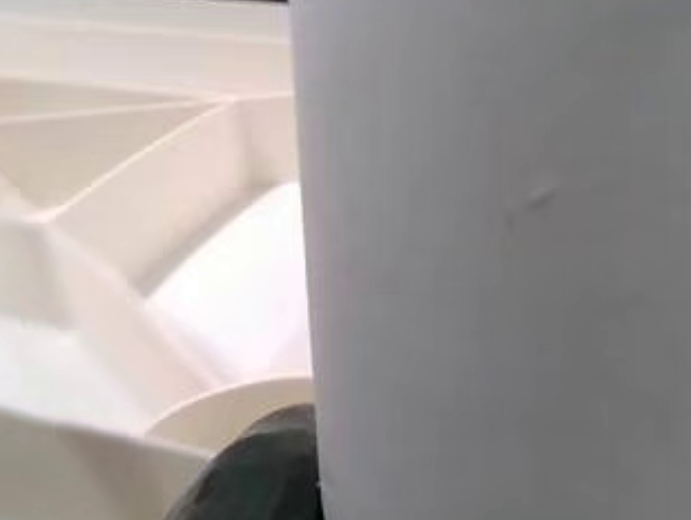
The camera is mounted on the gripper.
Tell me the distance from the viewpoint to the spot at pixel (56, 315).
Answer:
roughly 9.7 in
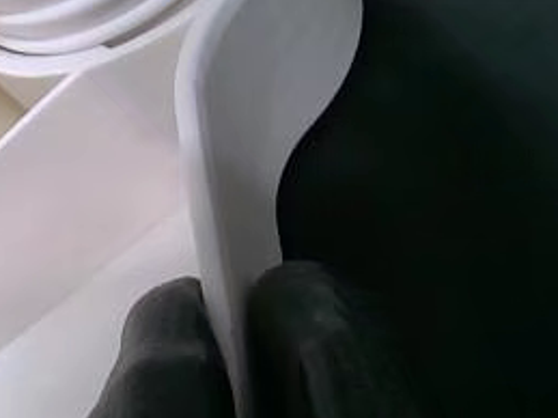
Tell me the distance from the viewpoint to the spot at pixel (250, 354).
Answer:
roughly 3.2 in
